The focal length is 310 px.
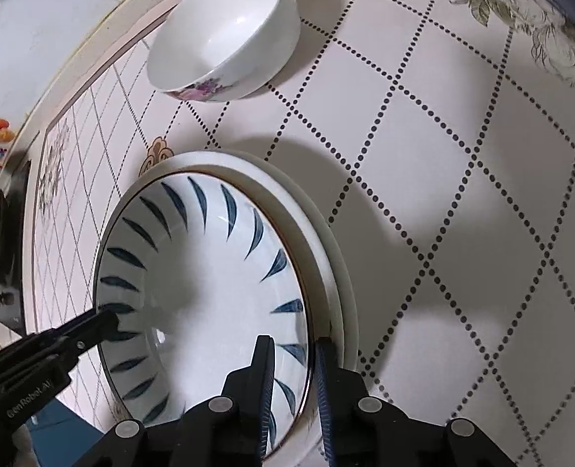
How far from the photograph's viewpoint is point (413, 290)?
5.58 inches

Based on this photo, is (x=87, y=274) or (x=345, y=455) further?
(x=87, y=274)

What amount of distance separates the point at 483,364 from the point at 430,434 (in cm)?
8.5

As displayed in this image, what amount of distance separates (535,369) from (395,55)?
0.194 metres

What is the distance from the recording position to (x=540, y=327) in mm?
108

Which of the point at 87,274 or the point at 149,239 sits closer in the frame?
the point at 149,239

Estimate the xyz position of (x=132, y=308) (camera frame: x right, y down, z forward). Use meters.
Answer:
(-0.115, 0.053, 0.200)

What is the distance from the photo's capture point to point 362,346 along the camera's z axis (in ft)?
0.492

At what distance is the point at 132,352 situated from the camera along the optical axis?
7.63 inches

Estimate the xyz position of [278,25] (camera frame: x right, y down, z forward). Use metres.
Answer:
(-0.005, -0.118, 0.142)

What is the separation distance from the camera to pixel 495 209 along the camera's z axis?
0.414 feet

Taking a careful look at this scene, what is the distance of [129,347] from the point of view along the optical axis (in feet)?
0.638

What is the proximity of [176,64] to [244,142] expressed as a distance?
0.092 metres

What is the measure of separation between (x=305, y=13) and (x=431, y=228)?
0.604ft

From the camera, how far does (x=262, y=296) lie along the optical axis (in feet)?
0.516

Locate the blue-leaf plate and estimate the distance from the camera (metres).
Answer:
(204, 288), 0.179 metres

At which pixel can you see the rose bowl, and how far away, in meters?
(229, 30), 0.226 meters

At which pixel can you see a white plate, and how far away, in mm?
(333,248), 128 mm

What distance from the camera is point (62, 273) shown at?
0.333 m

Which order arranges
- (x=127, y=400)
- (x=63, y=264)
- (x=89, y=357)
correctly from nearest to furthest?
(x=127, y=400)
(x=89, y=357)
(x=63, y=264)
